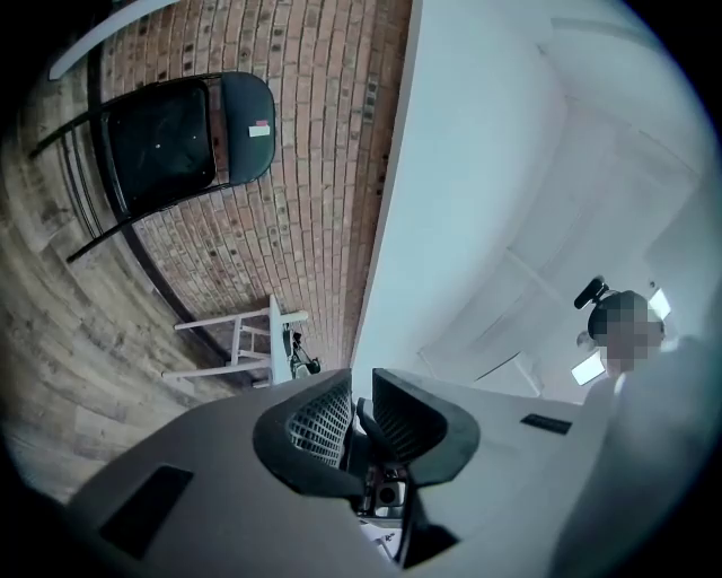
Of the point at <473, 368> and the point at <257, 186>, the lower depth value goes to the point at <257, 186>.
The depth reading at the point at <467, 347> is 2.3 m.
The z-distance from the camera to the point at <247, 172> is 0.5 m.
